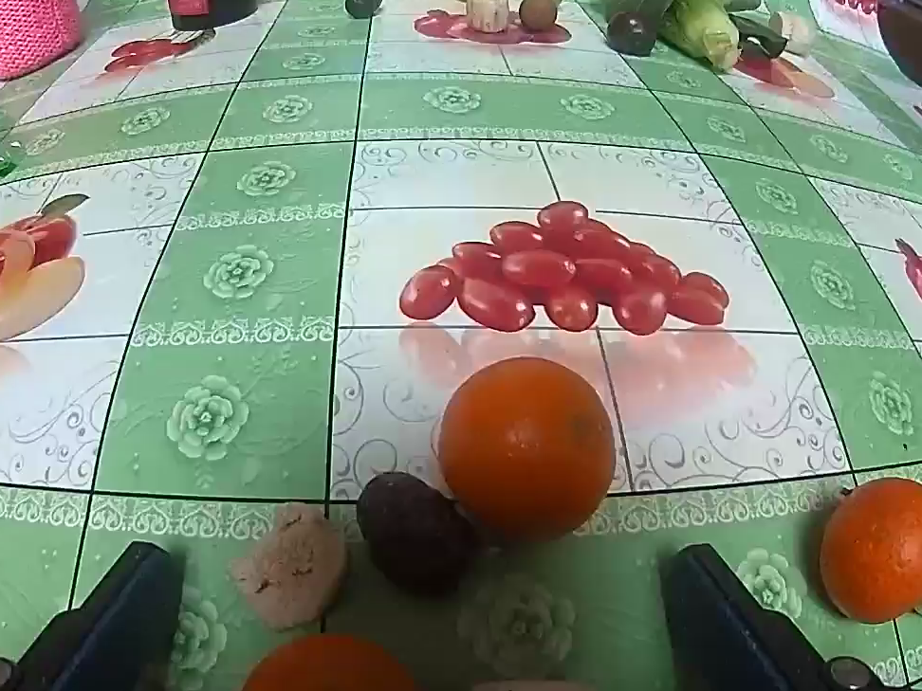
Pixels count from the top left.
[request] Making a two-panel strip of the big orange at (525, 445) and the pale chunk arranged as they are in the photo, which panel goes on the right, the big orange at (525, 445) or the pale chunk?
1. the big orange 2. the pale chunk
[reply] 1
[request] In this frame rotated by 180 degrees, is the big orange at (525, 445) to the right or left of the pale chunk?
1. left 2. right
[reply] 1
